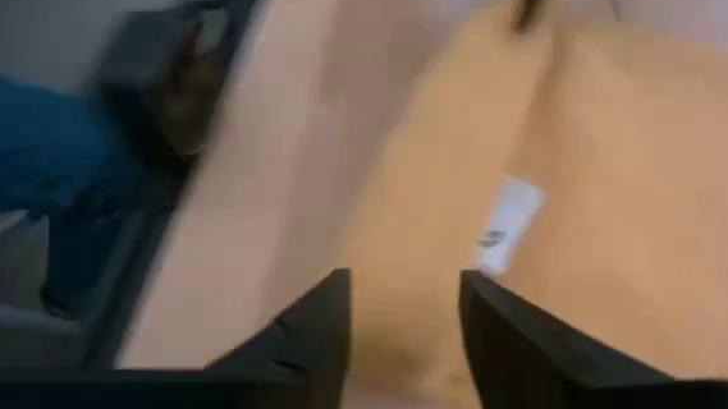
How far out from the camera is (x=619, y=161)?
0.199 meters

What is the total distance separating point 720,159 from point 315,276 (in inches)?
8.28

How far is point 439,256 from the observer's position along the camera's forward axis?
16.4cm

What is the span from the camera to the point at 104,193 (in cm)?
17.6

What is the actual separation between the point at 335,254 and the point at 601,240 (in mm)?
116

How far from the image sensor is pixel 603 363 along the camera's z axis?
59 millimetres

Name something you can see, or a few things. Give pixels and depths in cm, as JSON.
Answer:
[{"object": "towel", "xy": [598, 173], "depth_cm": 19.4}]

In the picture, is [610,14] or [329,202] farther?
[610,14]

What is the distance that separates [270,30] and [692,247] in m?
0.240

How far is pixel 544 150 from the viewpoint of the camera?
7.94 inches

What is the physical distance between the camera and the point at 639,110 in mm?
218

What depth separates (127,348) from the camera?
14.6 cm

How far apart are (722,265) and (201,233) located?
0.221 metres

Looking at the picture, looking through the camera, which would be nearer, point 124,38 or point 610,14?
point 124,38

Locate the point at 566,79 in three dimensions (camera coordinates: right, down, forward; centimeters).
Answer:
(11.1, -6.8, 22.5)

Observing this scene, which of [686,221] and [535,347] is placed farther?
[686,221]

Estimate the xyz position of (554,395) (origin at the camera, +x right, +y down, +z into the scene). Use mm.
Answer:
(28, 28, 60)

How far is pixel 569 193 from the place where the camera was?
189 millimetres
